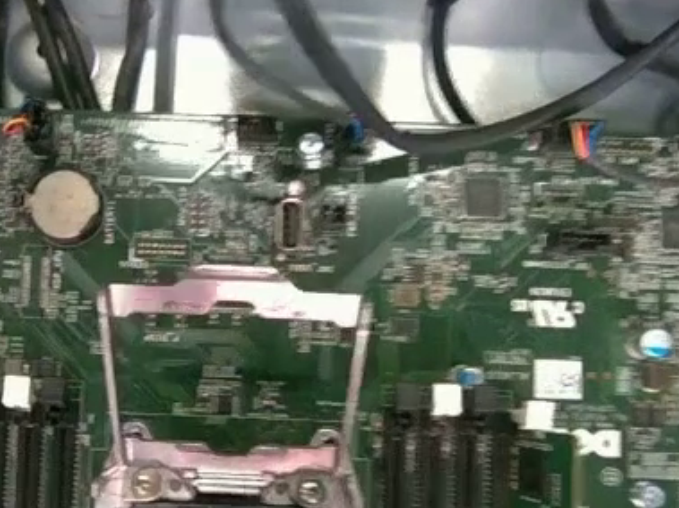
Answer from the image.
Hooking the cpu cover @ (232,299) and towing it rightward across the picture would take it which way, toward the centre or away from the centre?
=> Toward the centre
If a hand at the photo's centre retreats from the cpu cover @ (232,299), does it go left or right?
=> Right
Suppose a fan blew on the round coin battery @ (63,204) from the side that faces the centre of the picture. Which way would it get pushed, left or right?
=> Left
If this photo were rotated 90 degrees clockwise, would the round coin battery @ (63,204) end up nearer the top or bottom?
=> Top
